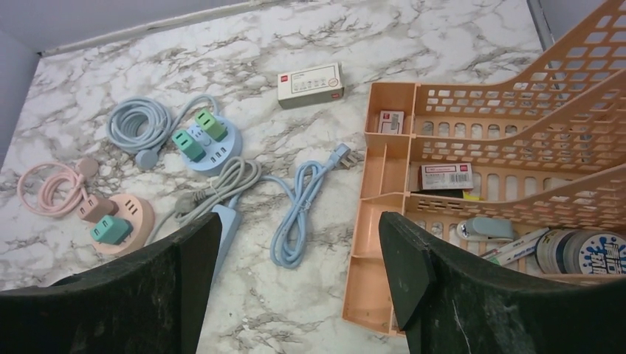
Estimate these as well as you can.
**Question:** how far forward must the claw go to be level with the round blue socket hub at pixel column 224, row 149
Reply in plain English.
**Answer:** To be level with the round blue socket hub at pixel column 224, row 149, the gripper must still advance 31.2 centimeters.

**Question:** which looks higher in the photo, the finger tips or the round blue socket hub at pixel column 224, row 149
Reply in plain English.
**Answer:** The round blue socket hub at pixel column 224, row 149 is higher in the photo.

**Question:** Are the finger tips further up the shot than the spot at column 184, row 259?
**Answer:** Yes.

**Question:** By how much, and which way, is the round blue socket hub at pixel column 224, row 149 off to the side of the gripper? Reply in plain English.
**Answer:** The side-to-side move that centers the gripper on the round blue socket hub at pixel column 224, row 149 is 14.6 centimeters to the left.

